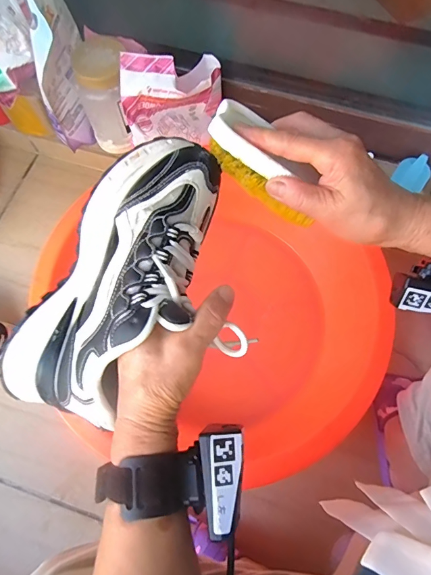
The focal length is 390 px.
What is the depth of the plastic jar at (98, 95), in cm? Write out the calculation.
Opposite edges: (97, 35), (107, 153)
True span ≈ 21.7 cm
Apparent span = √((107 - 97)² + (153 - 35)²) = 118 px
Depth = focal length × true span / apparent span = 390 × 21.7 / 118 = 71.7 cm
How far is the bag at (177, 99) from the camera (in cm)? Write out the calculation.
Opposite edges: (120, 99), (221, 99)
True span ≈ 17.8 cm
Apparent span = 221 - 120 = 101 px
Depth = focal length × true span / apparent span = 390 × 17.8 / 101 = 68.7 cm
